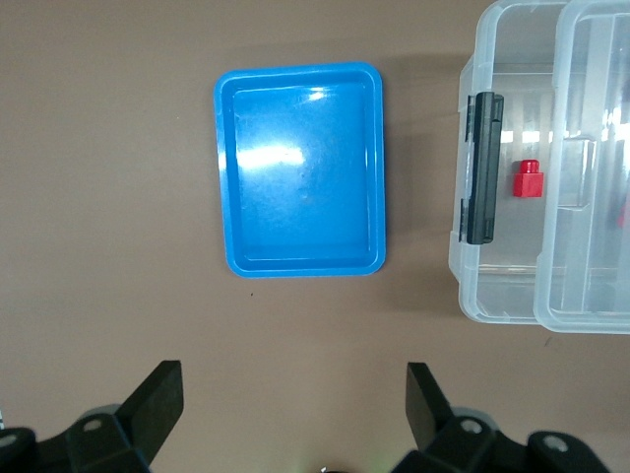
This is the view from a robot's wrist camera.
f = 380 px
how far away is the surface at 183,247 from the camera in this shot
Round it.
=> 66 centimeters
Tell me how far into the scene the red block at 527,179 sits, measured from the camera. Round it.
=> 57 centimeters
